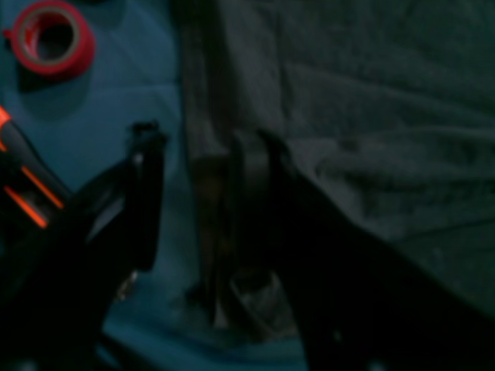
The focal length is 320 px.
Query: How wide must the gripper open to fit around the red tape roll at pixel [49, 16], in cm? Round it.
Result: 5 centimetres
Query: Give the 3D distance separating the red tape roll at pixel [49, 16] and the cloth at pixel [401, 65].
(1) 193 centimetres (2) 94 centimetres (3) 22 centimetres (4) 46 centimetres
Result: (3)
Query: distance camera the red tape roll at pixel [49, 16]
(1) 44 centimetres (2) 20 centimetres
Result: (2)
